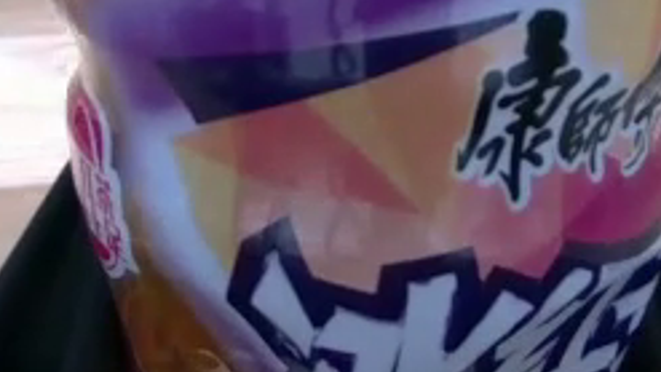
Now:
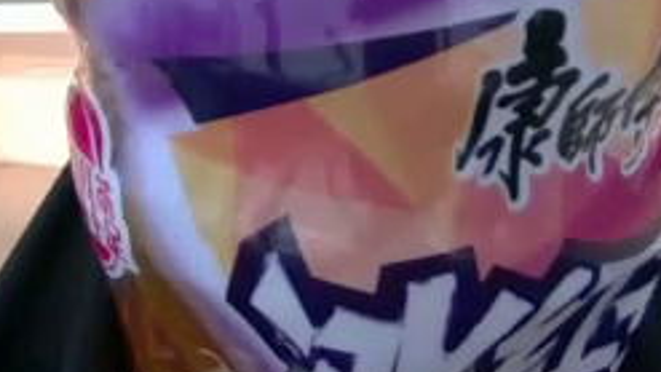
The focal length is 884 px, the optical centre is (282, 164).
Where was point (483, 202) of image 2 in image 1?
moved
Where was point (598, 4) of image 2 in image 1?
on the gripper
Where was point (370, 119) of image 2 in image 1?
moved
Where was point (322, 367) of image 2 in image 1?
moved
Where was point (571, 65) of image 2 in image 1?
on the gripper
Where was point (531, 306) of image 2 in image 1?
on the gripper
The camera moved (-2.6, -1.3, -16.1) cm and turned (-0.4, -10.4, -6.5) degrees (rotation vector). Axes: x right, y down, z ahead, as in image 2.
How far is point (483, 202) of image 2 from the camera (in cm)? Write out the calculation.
Match in image 1: it moved, so can't triangulate
Depth by eye ≈ 6.8 cm
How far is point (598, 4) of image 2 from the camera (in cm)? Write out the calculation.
Match in image 1: it moves with the camera, so can't triangulate
Depth by eye ≈ 6.2 cm
